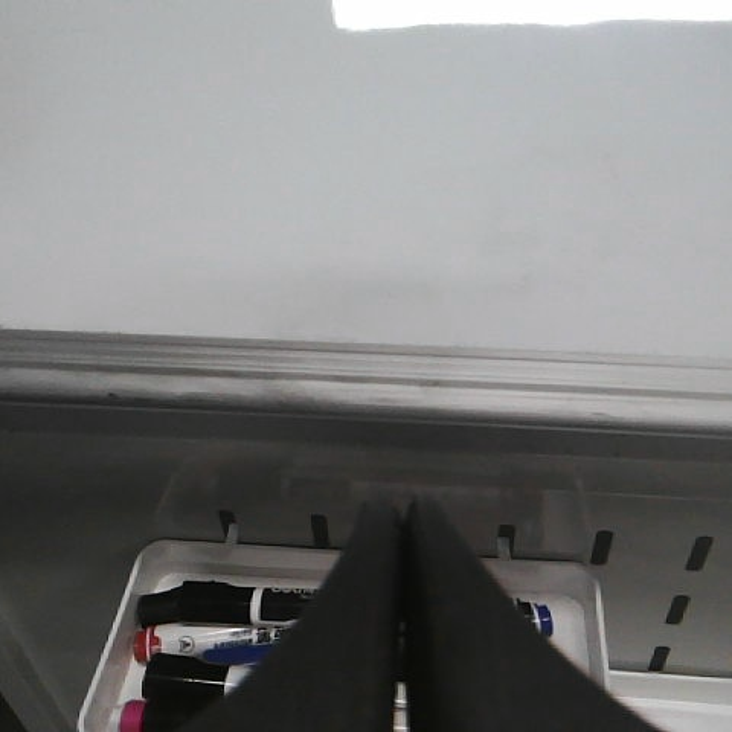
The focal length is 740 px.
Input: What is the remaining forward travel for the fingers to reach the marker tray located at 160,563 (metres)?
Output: around 0.183 metres
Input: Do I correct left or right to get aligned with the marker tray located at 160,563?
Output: left
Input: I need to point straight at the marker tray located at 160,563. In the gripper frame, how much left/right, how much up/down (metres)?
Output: left 0.108 metres, down 0.136 metres
